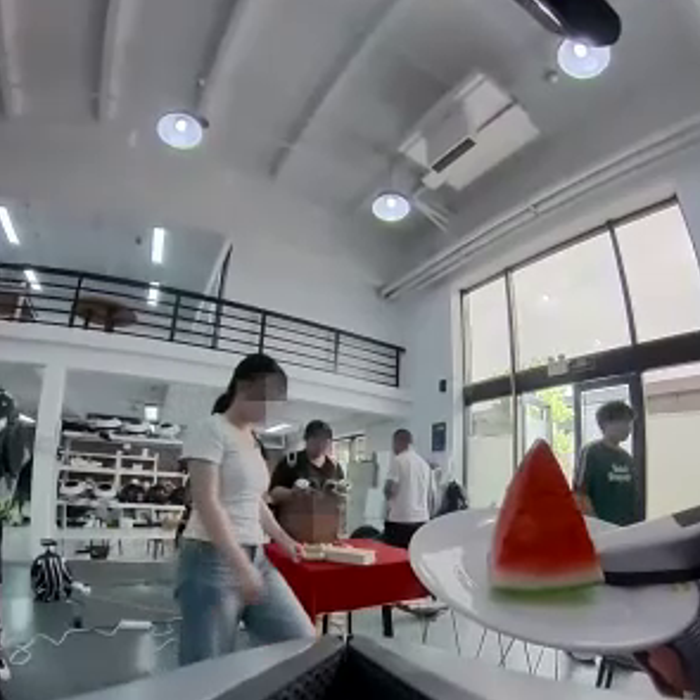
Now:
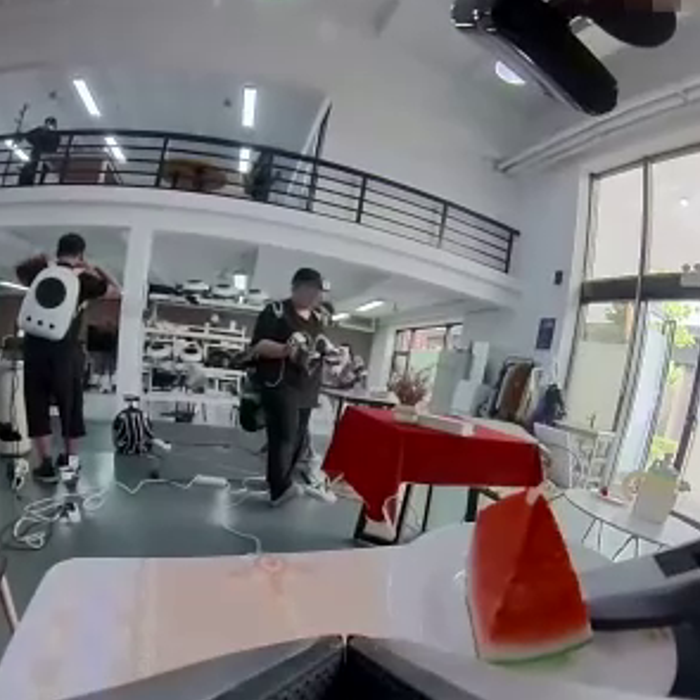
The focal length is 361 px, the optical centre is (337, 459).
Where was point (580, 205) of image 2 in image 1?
[454, 319]
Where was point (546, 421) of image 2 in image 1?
[453, 512]
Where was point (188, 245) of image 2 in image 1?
[100, 383]
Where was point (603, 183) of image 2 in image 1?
[471, 298]
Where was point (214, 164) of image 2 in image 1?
[125, 304]
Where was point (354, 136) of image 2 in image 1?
[253, 275]
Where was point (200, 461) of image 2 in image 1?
[121, 603]
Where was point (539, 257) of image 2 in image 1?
[424, 369]
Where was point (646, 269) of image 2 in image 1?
[517, 366]
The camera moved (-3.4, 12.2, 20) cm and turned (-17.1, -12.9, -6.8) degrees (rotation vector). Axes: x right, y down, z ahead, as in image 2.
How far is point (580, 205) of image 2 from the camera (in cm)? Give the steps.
Same point in image 1: (454, 319)
Lens distortion: too large to triangulate
Estimated depth: about 349.8 cm
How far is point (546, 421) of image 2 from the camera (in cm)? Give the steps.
Same point in image 1: (453, 512)
Lens distortion: too large to triangulate
Estimated depth: about 394.7 cm
